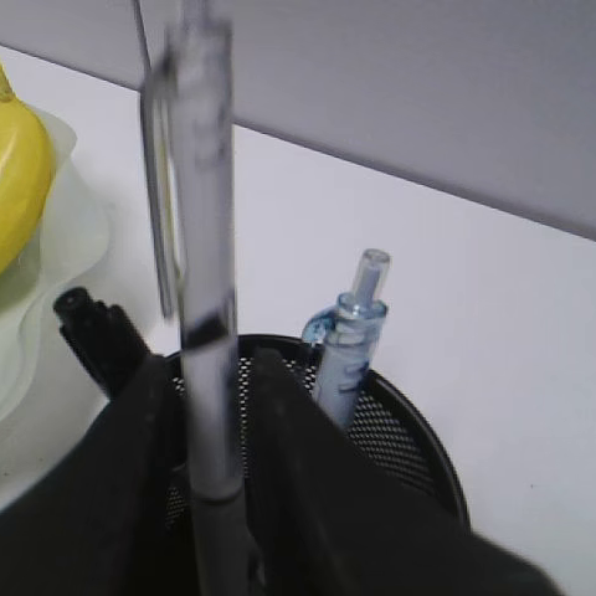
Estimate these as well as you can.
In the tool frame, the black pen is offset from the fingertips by 2.3 centimetres to the left, 1.2 centimetres up and 1.2 centimetres forward.
